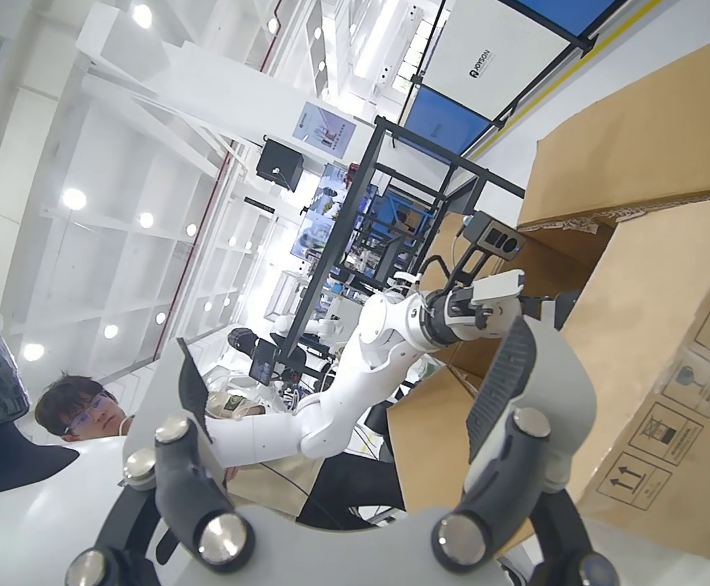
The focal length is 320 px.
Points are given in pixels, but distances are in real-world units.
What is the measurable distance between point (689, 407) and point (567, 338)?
4.20 inches

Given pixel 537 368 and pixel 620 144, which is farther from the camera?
pixel 620 144

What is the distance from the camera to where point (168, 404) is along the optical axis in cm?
8.6

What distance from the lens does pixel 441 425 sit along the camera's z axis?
394 mm

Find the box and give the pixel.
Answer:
(673, 356)

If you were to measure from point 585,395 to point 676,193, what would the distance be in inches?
9.86

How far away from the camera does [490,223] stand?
1.156 feet

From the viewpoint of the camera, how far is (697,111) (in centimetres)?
21.1

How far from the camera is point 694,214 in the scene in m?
0.204

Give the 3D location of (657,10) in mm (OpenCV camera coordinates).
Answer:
(1741, -1632, 1615)

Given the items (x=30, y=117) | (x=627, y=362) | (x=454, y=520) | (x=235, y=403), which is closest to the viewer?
(x=454, y=520)

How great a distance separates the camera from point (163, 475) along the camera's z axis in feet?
0.223

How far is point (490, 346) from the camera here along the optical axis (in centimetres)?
48.5

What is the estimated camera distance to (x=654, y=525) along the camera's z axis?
200mm

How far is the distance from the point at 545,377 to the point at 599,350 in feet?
0.726

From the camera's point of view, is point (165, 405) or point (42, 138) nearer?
point (165, 405)

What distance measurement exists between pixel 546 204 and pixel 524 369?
39.5cm

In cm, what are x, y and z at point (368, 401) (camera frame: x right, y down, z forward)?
(2.1, 17.2, 50.0)
